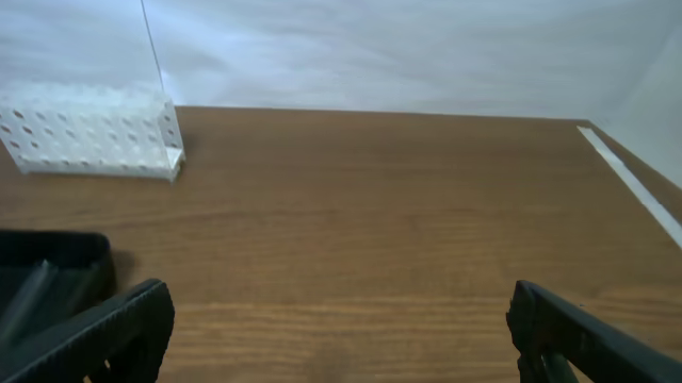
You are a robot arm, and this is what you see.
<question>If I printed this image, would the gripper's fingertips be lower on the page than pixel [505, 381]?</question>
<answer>No.</answer>
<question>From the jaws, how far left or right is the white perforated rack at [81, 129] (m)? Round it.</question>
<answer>Approximately 0.31 metres left.</answer>
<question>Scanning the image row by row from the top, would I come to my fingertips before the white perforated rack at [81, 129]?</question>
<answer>No.</answer>
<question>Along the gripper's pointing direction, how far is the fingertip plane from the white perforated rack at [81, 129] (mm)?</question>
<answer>Approx. 281 millimetres.</answer>
